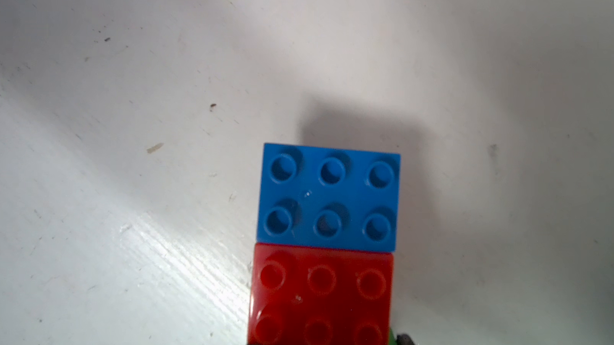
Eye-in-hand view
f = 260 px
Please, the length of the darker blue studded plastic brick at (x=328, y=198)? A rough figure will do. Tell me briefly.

Around 42mm, longest side.

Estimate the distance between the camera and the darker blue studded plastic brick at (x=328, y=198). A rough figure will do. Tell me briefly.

Maybe 77mm.

